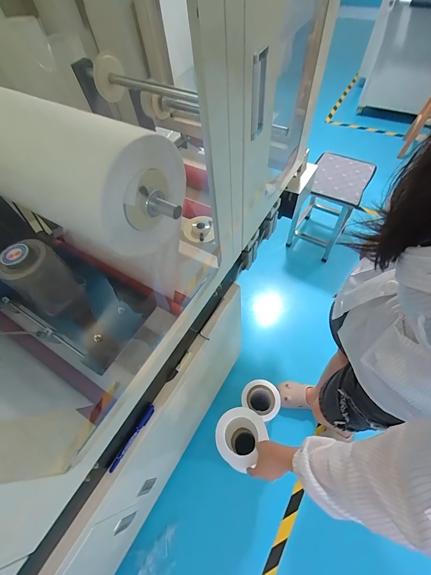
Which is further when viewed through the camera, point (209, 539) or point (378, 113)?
point (378, 113)

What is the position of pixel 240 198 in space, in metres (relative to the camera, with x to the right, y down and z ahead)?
(0.046, -0.162, 0.473)

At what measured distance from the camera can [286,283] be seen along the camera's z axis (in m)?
1.600

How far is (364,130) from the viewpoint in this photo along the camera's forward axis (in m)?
2.099

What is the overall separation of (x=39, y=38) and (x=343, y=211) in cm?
119.2

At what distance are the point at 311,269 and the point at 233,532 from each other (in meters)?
1.289

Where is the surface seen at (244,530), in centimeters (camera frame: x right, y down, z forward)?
(10.7, 88.0, 97.4)

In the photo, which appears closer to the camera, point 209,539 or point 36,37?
point 36,37

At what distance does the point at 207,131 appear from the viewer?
309 millimetres

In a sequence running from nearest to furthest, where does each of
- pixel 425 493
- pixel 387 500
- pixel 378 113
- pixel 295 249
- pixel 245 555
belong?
pixel 425 493 < pixel 387 500 < pixel 245 555 < pixel 295 249 < pixel 378 113

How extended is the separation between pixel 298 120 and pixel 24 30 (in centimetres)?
56.4

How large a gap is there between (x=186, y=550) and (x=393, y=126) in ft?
9.421

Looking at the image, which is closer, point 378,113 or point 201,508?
point 201,508

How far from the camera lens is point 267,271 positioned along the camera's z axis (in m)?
1.569

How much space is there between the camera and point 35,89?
635 mm

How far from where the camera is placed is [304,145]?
74.2cm

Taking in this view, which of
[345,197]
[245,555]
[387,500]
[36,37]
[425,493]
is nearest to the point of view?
[425,493]

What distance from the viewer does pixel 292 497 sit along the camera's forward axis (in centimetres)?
100.6

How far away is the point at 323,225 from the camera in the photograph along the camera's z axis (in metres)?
1.585

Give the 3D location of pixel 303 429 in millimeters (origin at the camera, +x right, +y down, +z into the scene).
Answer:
(362, 580, 1090)

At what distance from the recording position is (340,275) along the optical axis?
1598mm

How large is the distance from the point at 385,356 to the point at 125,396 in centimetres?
43.5

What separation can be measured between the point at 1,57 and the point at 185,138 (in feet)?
1.577
